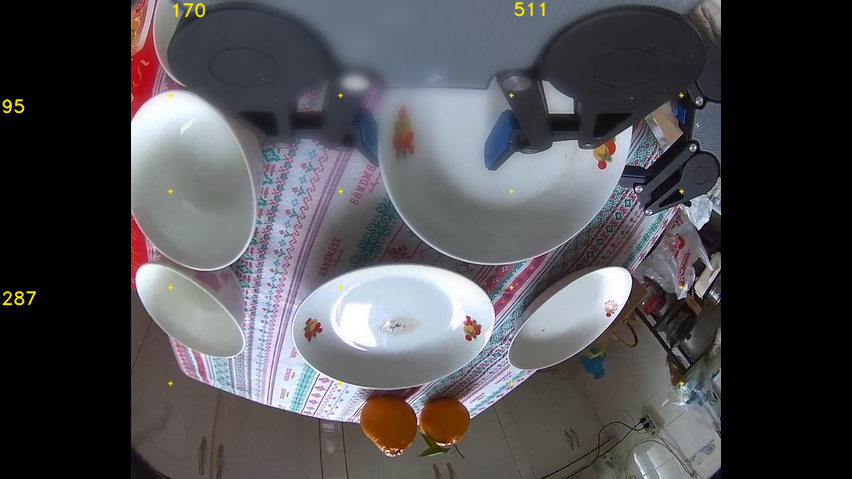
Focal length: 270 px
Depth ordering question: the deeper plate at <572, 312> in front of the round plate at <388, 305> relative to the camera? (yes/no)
no
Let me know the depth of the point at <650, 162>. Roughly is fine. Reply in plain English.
The distance from the camera to the point at <650, 162> is 0.22 m.
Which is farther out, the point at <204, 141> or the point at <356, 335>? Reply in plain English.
Between the point at <204, 141> and the point at <356, 335>, the more distant from the lens is the point at <356, 335>.
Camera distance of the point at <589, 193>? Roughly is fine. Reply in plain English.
By my estimate, the point at <589, 193> is 0.19 m from the camera.
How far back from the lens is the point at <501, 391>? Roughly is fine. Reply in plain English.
The z-distance from the camera to the point at <501, 391> is 0.41 m.
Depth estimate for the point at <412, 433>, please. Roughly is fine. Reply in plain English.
The scene depth at the point at <412, 433> is 0.30 m.
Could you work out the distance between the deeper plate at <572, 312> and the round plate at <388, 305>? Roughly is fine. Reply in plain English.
Going straight from the deeper plate at <572, 312> to the round plate at <388, 305> covers 0.24 m.
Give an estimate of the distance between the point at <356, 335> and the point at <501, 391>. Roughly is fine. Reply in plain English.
As the crow flies, the point at <356, 335> to the point at <501, 391> is 0.31 m.
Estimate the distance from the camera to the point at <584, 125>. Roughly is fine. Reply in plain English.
From the lens, the point at <584, 125> is about 0.07 m away.
